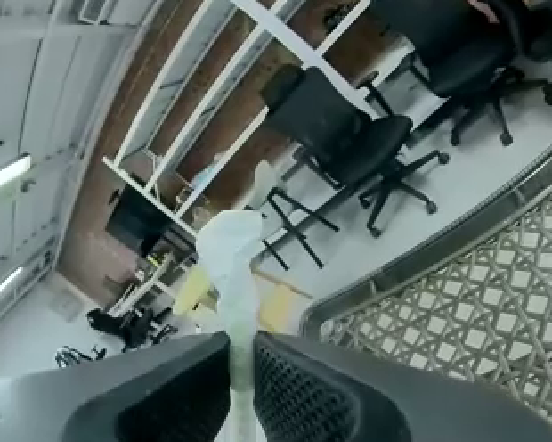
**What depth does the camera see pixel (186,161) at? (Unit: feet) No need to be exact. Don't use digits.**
Ten feet

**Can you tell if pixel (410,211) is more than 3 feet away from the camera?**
Yes

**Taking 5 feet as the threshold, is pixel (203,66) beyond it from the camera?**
Yes

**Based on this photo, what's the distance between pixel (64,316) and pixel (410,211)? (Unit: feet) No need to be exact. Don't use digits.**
Twenty-one feet

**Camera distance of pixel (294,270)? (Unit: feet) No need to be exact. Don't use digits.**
Seven feet

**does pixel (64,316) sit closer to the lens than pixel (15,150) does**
No

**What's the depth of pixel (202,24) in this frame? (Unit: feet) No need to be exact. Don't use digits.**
Six feet

